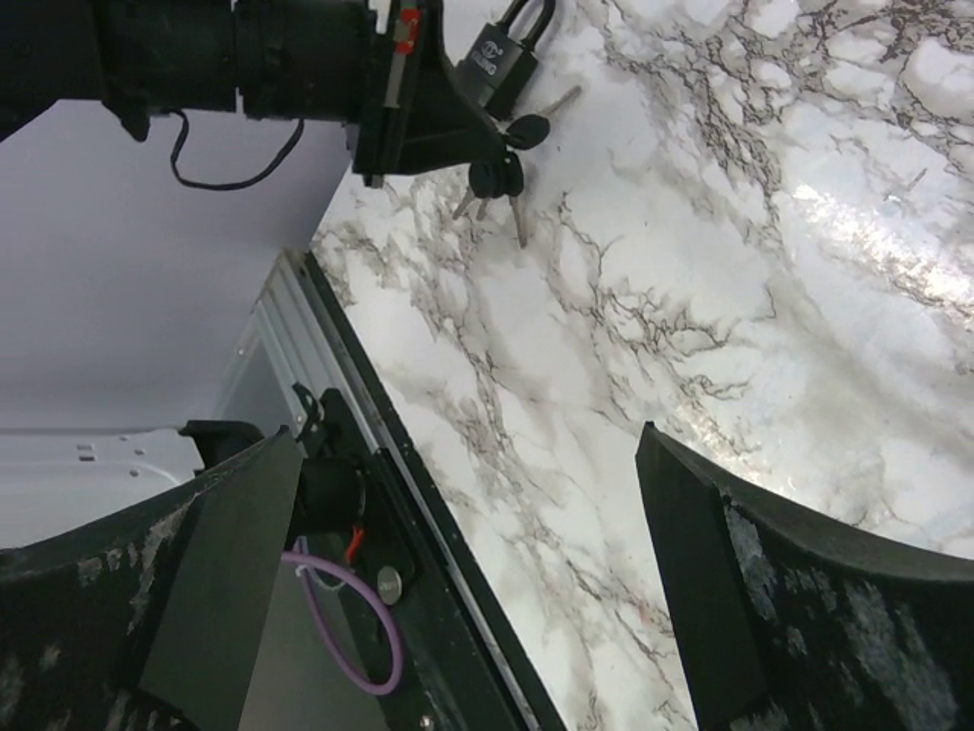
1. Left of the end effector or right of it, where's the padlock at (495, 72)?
right
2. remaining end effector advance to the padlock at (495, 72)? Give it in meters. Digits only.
0.334
